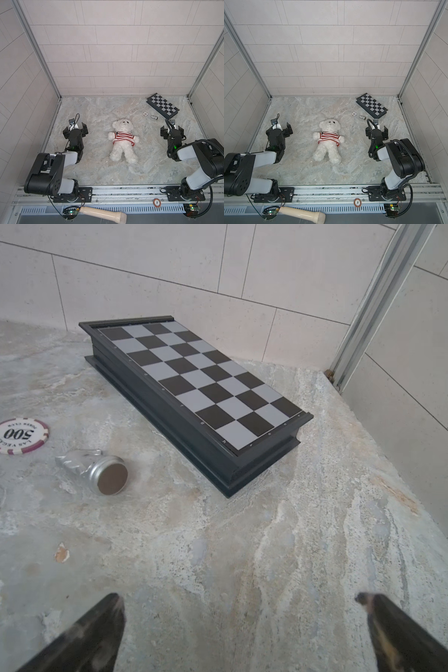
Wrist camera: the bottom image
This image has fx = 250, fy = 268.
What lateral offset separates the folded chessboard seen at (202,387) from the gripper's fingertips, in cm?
left by 3.7

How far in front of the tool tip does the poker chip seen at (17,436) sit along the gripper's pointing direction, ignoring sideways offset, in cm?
13.9

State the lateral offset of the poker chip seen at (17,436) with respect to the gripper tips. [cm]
left by 18.4

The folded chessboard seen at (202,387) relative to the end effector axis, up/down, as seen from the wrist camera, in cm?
up by 3.7

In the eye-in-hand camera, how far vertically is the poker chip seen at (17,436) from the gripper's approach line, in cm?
up by 1.3

